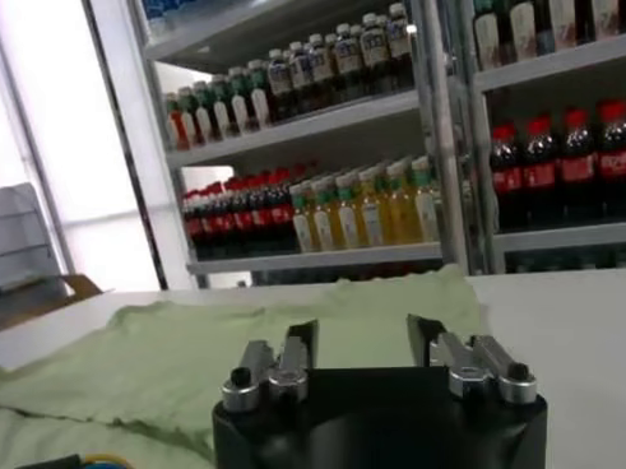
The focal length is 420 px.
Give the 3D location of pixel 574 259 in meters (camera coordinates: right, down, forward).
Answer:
(0.646, 0.061, 0.982)

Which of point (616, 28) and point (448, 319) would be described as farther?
point (616, 28)

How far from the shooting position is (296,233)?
1.210 metres

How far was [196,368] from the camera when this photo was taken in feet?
1.421

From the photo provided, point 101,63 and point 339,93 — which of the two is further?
point 101,63

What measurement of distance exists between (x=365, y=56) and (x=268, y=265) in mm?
626

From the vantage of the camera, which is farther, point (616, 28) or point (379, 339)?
point (616, 28)

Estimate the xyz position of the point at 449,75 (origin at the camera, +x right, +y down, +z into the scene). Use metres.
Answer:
(0.274, -0.319, 0.828)

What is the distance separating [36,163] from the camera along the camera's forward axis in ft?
9.590

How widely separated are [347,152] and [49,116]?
221.4 cm

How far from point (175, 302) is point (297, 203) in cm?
54.2

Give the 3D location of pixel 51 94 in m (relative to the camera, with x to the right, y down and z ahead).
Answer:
(-1.543, -0.828, 2.674)

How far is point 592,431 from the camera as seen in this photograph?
0.222 metres

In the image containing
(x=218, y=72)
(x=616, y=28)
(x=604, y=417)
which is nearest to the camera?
(x=604, y=417)

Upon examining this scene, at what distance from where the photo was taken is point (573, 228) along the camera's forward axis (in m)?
0.816

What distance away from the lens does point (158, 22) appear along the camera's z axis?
4.543ft

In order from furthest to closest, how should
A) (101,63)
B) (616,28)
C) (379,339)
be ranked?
1. (101,63)
2. (616,28)
3. (379,339)

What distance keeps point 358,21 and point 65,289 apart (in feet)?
9.012

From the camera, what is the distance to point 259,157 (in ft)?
5.264

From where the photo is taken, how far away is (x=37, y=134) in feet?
9.327

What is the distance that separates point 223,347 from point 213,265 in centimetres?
92.5

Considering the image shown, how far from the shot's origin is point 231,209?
51.69 inches

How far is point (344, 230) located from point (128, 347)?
26.32 inches
